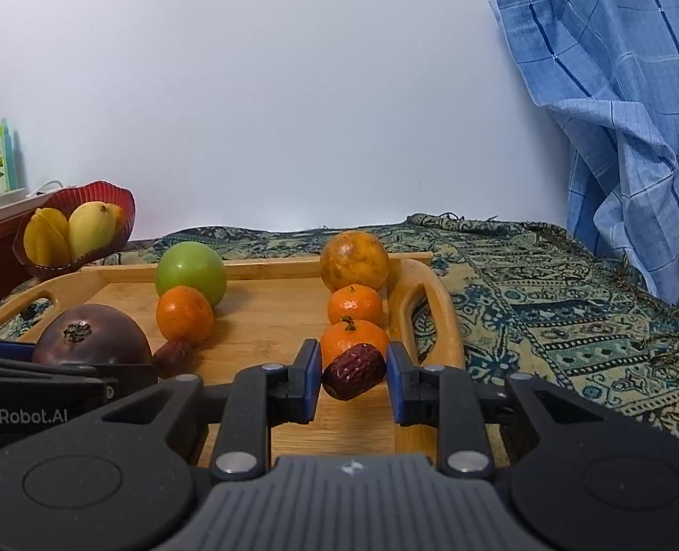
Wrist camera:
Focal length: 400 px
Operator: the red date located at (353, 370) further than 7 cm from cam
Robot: yes
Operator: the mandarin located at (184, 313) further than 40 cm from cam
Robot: no
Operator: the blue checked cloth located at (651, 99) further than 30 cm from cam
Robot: yes
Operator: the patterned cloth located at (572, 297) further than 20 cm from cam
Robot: yes
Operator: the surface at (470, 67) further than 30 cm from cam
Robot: yes
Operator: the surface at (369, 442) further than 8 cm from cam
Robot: yes
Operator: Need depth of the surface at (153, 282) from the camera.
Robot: 38.4 cm
